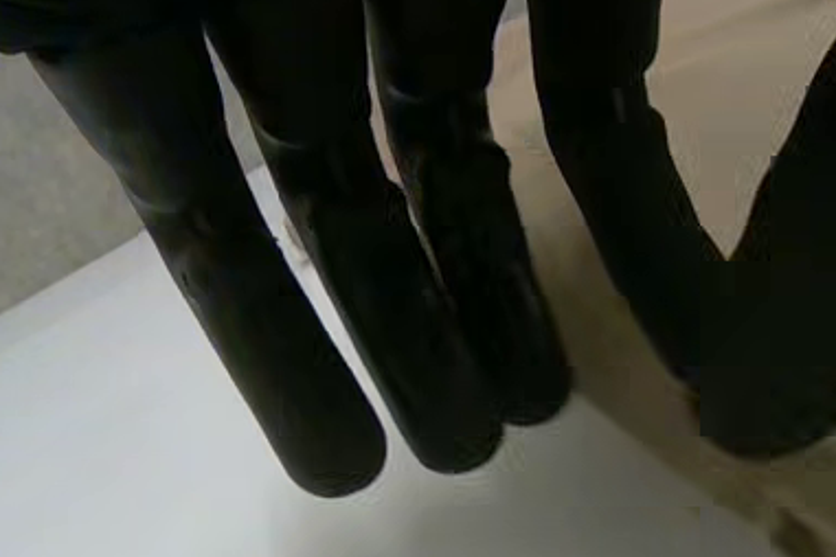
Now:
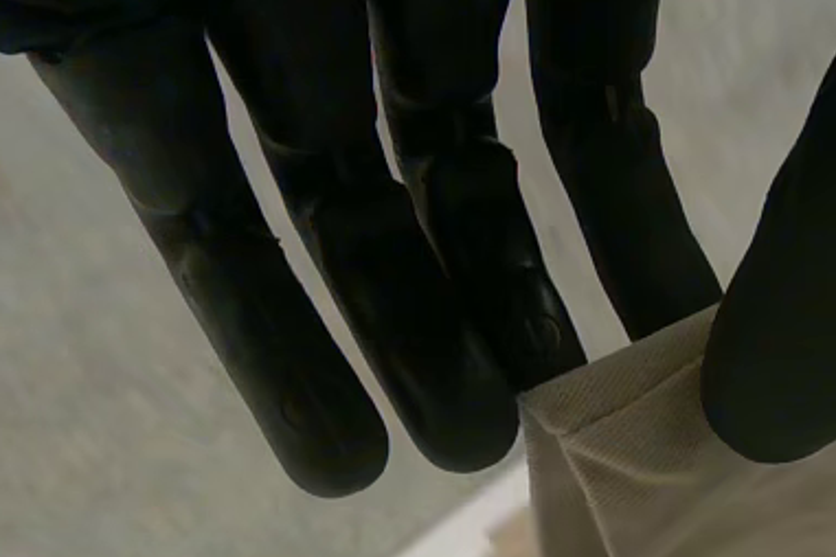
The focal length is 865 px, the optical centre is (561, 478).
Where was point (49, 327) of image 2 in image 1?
out of view
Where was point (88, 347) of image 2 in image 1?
out of view
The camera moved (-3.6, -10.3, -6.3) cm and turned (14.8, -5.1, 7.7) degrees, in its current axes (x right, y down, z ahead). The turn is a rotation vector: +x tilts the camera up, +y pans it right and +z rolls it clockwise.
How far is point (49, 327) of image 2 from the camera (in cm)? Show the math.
In image 1: out of view, so can't triangulate
Depth ≈ 63.3 cm
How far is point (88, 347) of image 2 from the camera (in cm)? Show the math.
In image 1: out of view, so can't triangulate
Depth ≈ 64.4 cm
